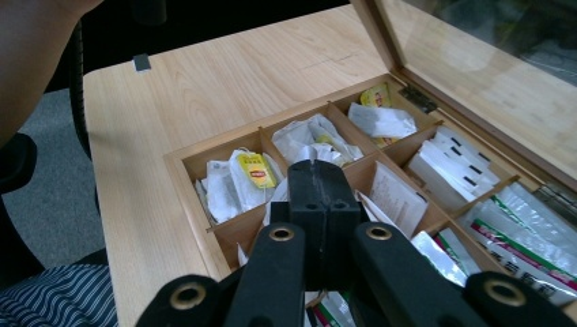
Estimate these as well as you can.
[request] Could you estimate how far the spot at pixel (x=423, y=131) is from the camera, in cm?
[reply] 24.7 centimetres
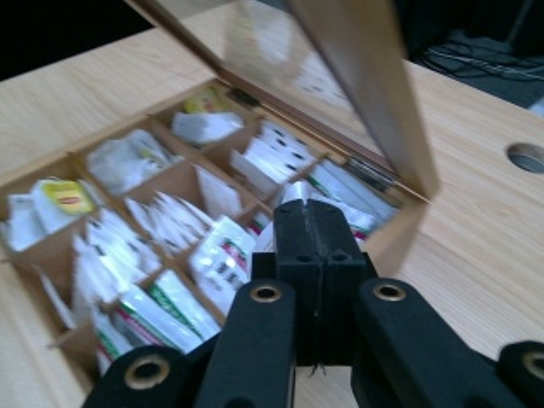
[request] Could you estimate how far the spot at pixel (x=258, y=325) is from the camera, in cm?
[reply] 6.4 centimetres
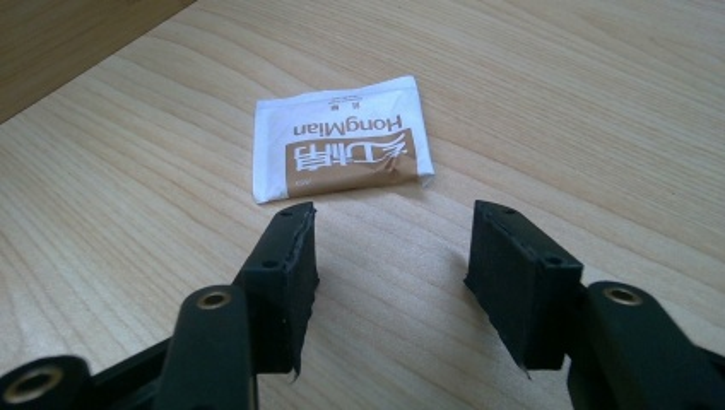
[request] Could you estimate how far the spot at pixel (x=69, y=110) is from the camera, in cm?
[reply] 14.6 centimetres
